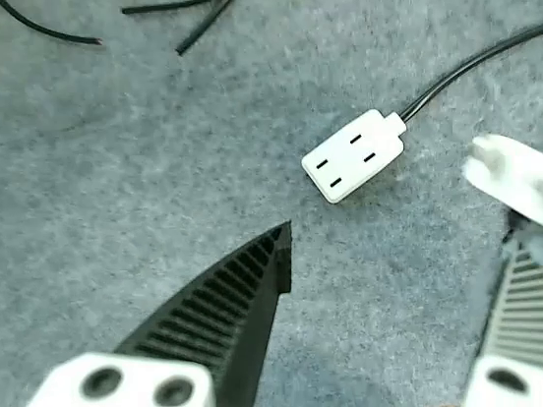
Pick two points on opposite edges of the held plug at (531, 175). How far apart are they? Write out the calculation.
Actual size ≈ 1.5 cm
Edge pixels: (514, 210), (542, 153)
Apparent size = sqrt((542 - 514)^2 + (210 - 153)^2) = 64 px
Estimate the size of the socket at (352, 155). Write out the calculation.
Actual size ≈ 5.7 cm
Edge pixels: (315, 183), (402, 119)
Apparent size = sqrt((402 - 315)^2 + (183 - 119)^2) = 108 px
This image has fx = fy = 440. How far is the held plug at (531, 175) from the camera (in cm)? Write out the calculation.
Distance = focal length * actual size / apparent size = 440 * 1.5 / 64 = 10.3 cm
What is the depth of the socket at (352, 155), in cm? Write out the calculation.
Distance = focal length * actual size / apparent size = 440 * 5.7 / 108 = 23.2 cm
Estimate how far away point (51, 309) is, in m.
0.28
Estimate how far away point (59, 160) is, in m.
0.27
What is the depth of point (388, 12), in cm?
24.0
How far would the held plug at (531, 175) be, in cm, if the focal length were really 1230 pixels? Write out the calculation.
Distance = focal length * actual size / apparent size = 1230 * 1.5 / 64 = 28.8 cm
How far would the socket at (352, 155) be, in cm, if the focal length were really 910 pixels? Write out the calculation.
Distance = focal length * actual size / apparent size = 910 * 5.7 / 108 = 48.0 cm
